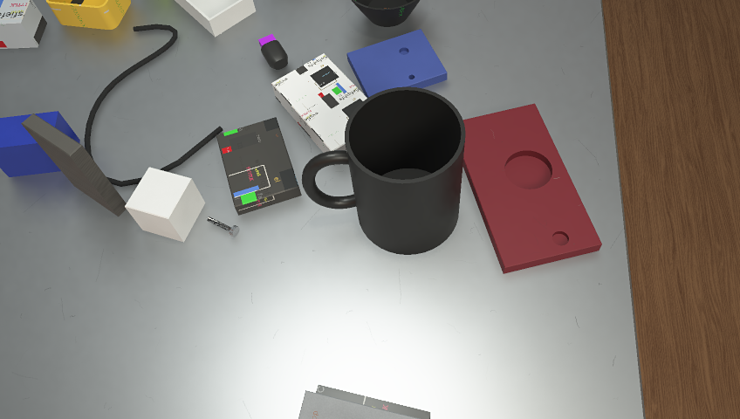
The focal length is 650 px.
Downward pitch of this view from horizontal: 59 deg
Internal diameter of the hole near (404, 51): 1 cm
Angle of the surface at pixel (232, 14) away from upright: 0 deg
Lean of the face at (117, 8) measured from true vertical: 0 deg
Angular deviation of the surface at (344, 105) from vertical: 90 deg
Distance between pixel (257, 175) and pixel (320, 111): 8 cm
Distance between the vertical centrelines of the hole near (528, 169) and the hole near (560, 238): 7 cm
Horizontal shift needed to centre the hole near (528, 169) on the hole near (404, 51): 17 cm
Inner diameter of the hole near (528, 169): 4 cm
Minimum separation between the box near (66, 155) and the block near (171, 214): 2 cm
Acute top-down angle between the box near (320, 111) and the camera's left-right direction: 54 deg
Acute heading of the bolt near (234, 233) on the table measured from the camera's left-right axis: 29 deg
